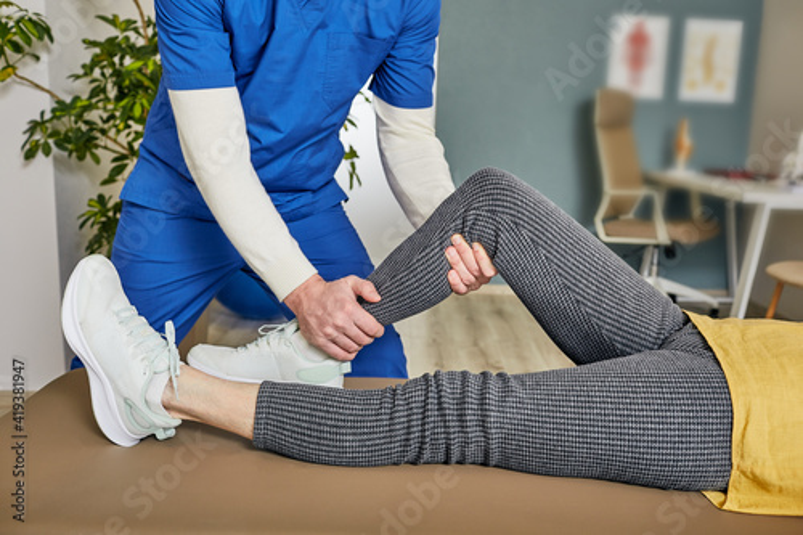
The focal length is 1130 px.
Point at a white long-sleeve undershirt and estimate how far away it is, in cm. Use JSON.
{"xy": [256, 206], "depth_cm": 175.3}
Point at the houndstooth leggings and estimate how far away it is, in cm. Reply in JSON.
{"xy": [543, 413], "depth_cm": 153.2}
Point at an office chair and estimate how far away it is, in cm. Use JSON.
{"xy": [635, 195], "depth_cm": 463.3}
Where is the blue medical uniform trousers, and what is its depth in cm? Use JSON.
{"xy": [214, 264], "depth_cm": 201.8}
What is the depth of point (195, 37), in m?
1.753
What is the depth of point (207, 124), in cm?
175.8
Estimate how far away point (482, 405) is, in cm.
154.1
